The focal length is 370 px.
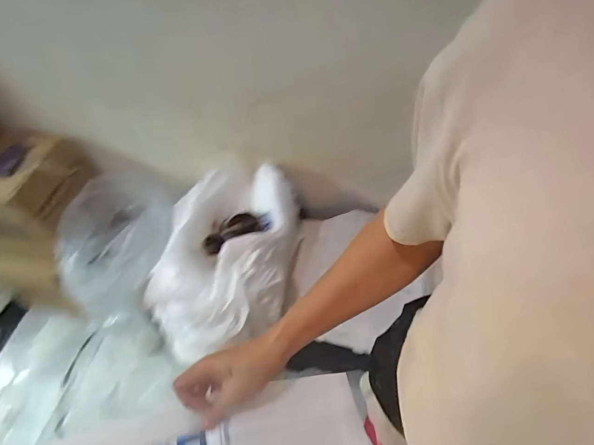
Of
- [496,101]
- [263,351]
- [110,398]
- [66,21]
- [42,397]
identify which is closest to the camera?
[496,101]

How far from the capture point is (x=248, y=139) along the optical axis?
3.685 ft

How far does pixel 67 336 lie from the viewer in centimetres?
144.9

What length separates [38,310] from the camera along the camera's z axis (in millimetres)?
1424

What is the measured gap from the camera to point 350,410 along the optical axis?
465mm

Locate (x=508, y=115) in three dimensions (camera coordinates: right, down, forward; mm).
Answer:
(119, -60, 204)

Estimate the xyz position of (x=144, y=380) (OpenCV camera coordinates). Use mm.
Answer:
(-538, 560, 1304)

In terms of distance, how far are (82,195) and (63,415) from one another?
772 mm

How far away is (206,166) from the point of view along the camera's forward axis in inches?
47.96

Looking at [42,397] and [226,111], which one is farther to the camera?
[42,397]

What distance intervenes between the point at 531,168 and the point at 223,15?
1085 mm

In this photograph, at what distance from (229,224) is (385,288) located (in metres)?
0.66

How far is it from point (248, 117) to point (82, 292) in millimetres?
672

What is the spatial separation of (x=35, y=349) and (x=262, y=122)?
48.24 inches

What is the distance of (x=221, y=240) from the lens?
0.96 metres

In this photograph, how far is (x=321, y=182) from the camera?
1113 mm

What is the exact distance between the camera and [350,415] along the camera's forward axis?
1.513 feet

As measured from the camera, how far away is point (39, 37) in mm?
1070

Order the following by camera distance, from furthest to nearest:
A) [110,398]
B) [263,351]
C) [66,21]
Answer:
[110,398] → [66,21] → [263,351]

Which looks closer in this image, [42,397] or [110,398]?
[110,398]

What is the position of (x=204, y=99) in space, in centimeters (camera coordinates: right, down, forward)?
(-26.1, -34.8, 103.2)

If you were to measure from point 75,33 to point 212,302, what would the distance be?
2.971 feet

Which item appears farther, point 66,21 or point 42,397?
point 42,397
